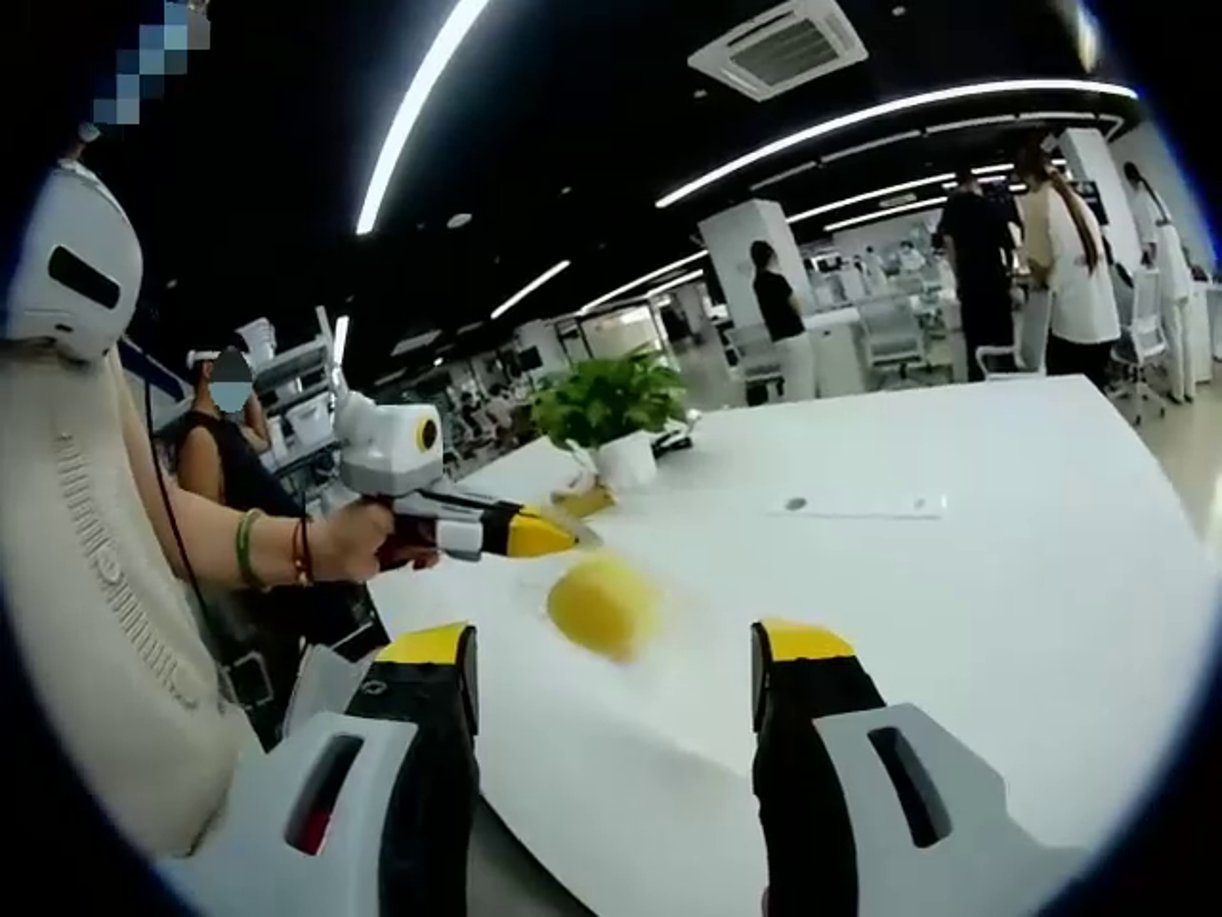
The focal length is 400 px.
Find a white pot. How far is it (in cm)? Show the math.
Position in the image: (625, 463)
Endpoints: (598, 473), (652, 455)
Span in pixels = sqrt((652 - 598)**2 + (473 - 455)**2) = 57 px
Physical span ~ 13.8 cm
Depth = focal length * physical span / span in pixels = 400 * 13.8 / 57 = 96.8 cm
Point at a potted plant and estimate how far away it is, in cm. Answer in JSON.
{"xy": [604, 409], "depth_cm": 84.9}
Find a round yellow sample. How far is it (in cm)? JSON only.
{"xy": [604, 606], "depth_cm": 27.3}
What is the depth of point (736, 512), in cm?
67.3
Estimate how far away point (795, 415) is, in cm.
103.9
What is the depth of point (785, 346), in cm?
293.9
